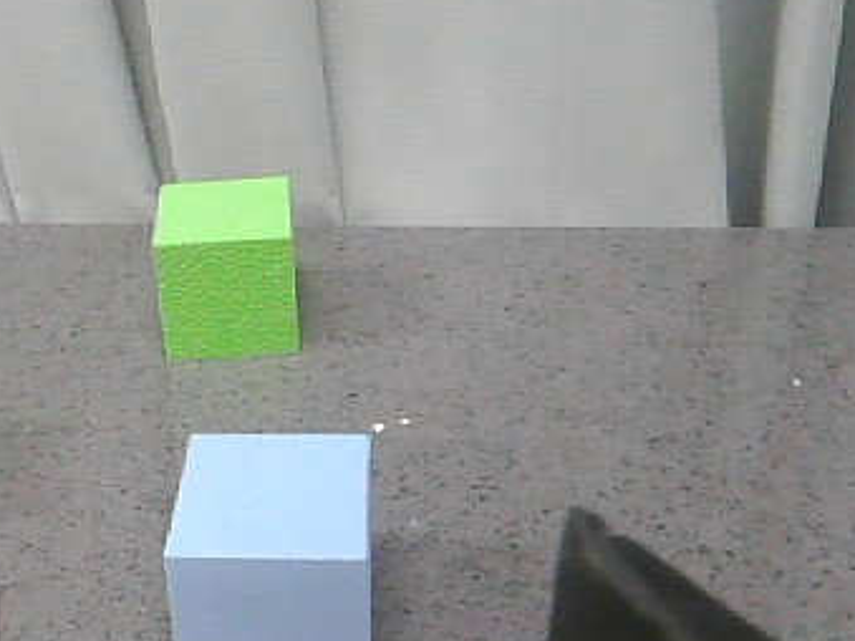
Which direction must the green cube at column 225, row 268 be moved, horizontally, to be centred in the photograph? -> right
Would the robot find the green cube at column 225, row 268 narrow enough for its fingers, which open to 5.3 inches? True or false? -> True.
